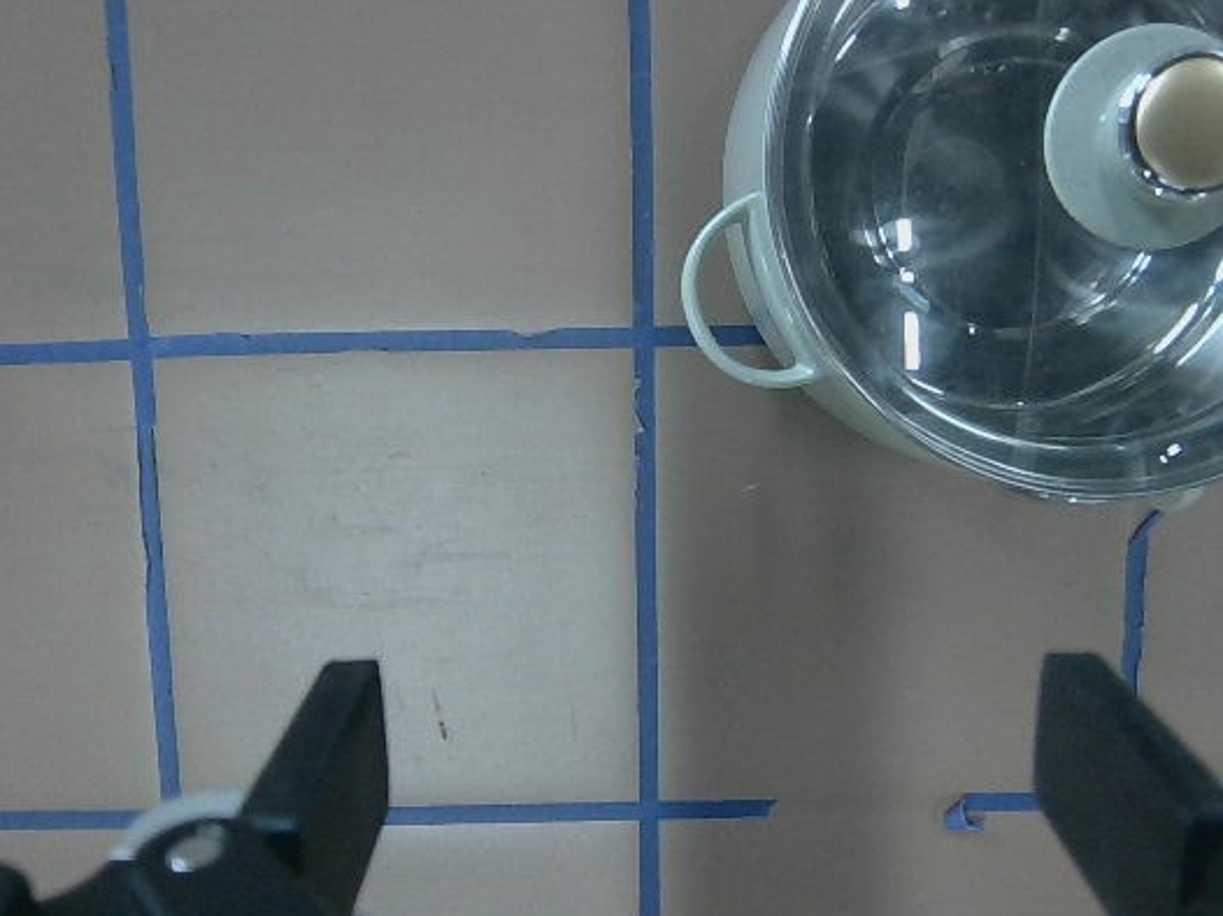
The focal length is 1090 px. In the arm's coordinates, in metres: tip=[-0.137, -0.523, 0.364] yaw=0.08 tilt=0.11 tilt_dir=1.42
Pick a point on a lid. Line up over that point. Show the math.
Lid: at (1063, 117)
Where the gripper would land: (653, 430)
Offset right in the image ≈ 0.127 m
Offset up in the image ≈ 0.114 m
Image right, in the arm's axes = (cos(yaw), sin(yaw)) = (cos(0.08), sin(0.08)) = (0.997, 0.080)
Image up, in the arm's axes = (-sin(yaw), cos(yaw)) = (-0.080, 0.997)
Move = offset right × image right + offset up × image up = 0.127 × (0.997, 0.080) + 0.114 × (-0.080, 0.997) = (0.117, 0.124) m
New position = tip + move = (-0.137, -0.523) + (0.117, 0.124) = (-0.020, -0.399) m
Length of the move = √(0.117² + 0.124²) = 0.170 m
Lined up before the move (within 0.02 m)? 0.170 ≥ 0.02, so no
